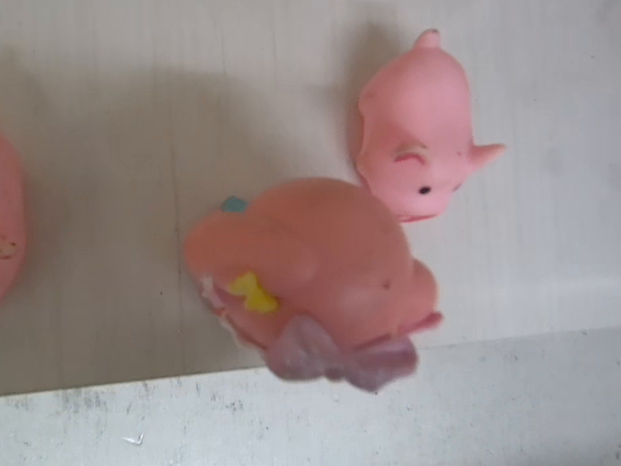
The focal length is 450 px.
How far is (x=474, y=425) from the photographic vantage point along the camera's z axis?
253 mm

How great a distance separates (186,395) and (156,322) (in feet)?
0.255

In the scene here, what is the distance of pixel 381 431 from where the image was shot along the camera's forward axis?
0.229 meters

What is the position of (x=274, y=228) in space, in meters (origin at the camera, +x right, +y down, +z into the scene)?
(-0.008, -0.001, 0.089)

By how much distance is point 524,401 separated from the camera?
0.881 feet

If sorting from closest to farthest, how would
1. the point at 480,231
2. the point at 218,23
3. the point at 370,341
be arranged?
the point at 370,341 < the point at 218,23 < the point at 480,231

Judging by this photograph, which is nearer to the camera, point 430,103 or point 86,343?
point 86,343

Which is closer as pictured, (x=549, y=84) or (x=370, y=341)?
(x=370, y=341)

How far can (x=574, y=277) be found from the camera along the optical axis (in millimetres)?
193

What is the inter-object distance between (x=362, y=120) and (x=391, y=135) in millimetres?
16

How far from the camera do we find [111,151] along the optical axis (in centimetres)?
12.0

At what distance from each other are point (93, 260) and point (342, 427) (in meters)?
0.150

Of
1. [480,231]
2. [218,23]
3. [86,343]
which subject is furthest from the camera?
[480,231]

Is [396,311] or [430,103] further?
[430,103]

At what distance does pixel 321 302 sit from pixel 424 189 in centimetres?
6.6

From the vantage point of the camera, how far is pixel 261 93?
14.3cm

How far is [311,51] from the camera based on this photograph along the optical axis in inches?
5.99

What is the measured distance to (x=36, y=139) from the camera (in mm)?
111

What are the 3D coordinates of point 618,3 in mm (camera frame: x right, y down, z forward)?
(112, -82, 213)

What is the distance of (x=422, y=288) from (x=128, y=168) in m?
0.082

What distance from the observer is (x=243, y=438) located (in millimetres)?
197

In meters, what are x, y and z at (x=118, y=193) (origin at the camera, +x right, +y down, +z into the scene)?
(-0.055, -0.011, 0.120)
